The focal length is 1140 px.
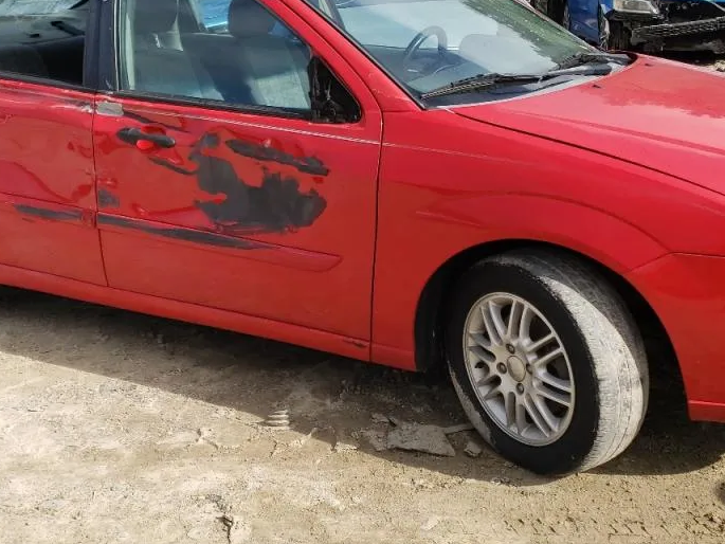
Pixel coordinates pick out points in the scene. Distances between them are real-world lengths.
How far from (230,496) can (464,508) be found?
732 mm

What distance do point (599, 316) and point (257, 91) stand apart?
1439mm

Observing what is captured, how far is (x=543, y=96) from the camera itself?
149 inches

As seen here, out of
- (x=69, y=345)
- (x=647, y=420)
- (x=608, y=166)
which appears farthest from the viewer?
(x=69, y=345)

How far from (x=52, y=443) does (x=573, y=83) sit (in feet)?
7.33

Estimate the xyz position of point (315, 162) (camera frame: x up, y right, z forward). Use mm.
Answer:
(365, -155, 3771)

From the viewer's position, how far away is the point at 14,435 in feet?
13.5

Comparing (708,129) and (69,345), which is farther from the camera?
(69,345)

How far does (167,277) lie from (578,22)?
9.49 meters

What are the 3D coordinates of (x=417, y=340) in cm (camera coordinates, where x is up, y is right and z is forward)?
(-22, 18, 375)

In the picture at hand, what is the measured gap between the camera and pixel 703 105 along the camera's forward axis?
3840 millimetres

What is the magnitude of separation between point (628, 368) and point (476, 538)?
0.66 metres

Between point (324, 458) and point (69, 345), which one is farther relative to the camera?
point (69, 345)

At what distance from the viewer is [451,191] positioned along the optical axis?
11.6ft

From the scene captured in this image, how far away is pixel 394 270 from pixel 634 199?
0.83 metres

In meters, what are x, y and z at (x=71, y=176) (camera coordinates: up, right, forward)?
(0.37, -1.13, 4.39)

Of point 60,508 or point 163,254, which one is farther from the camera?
point 163,254

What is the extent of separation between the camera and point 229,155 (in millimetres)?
3963

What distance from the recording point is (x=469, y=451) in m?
3.84

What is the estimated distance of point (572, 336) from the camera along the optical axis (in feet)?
11.0

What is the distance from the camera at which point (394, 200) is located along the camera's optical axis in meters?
3.63

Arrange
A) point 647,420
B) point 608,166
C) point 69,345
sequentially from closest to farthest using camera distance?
point 608,166 → point 647,420 → point 69,345

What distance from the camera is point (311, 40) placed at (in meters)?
3.83
